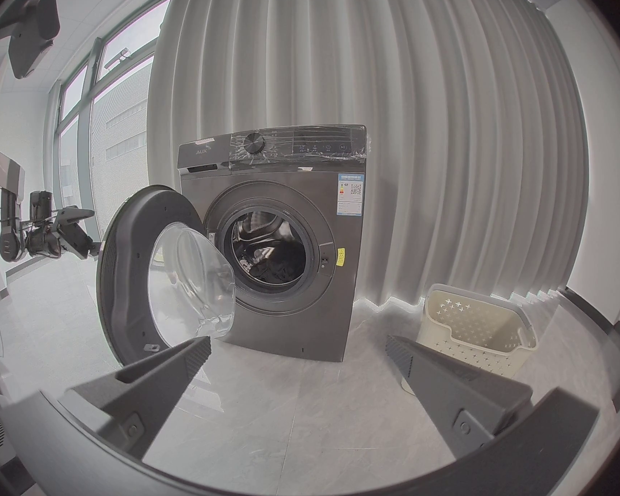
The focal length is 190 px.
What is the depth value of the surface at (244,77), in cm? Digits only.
72.3
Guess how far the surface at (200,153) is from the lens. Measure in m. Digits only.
0.480
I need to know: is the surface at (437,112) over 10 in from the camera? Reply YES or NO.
YES
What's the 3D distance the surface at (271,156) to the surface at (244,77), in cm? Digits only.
73.8
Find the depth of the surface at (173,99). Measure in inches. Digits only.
28.6
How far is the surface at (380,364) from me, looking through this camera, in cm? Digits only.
68.8
